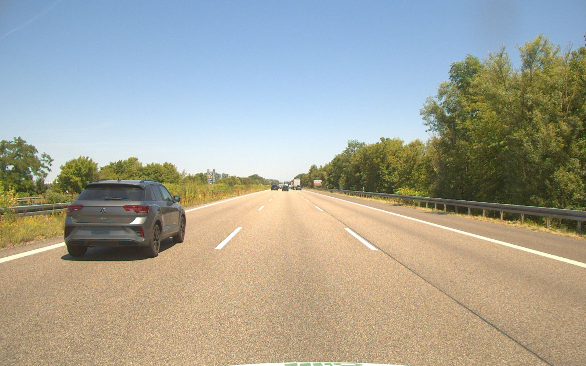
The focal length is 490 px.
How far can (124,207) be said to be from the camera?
8420 mm

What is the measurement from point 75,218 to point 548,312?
265 inches

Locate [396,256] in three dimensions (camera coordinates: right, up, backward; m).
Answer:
(2.17, -1.59, -10.79)

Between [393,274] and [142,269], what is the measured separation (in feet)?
14.9

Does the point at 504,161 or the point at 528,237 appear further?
the point at 504,161

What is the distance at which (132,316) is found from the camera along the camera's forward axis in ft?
19.0

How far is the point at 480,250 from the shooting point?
11.9 meters

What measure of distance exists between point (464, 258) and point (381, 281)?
3.26 meters

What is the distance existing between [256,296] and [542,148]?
861 inches

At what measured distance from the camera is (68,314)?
5829mm

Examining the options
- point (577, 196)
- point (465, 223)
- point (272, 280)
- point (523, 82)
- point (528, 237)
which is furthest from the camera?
point (523, 82)

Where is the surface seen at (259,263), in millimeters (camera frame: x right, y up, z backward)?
(-754, -1568, -9727)

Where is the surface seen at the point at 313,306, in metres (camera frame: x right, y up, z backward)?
(0.20, -1.53, -6.27)

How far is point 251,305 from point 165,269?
3.18 metres

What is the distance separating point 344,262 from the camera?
9.98 m

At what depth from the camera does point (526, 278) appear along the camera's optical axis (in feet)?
27.7

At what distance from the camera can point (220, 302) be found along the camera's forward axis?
6466mm

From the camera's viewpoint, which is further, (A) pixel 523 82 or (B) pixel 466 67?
(B) pixel 466 67

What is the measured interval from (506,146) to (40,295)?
91.2ft

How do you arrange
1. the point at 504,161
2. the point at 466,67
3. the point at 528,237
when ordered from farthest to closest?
the point at 466,67
the point at 504,161
the point at 528,237

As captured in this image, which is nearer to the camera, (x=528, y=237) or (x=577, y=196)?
(x=528, y=237)

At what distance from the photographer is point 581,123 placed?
75.6 ft

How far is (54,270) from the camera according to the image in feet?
28.3
